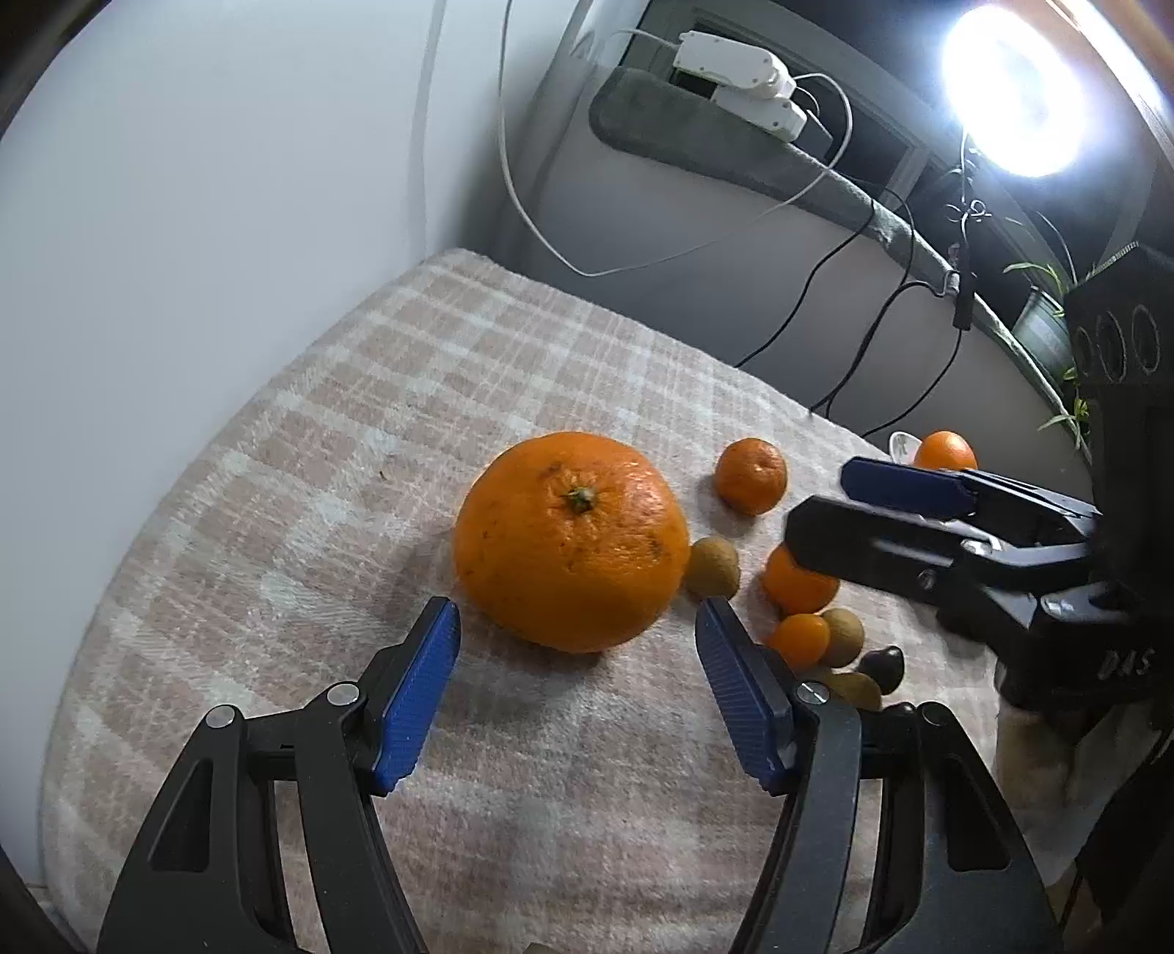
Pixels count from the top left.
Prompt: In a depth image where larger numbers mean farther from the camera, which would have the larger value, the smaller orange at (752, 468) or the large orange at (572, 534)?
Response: the smaller orange

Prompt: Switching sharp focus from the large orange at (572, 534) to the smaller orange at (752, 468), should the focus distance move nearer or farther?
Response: farther

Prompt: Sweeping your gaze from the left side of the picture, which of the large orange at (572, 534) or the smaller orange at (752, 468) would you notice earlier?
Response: the large orange

